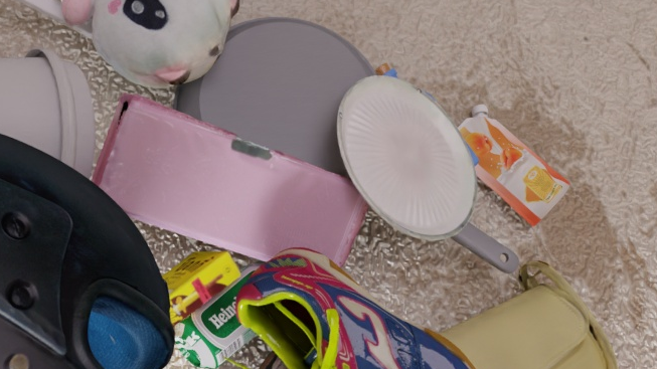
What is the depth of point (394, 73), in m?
0.860
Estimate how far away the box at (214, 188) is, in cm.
74.7
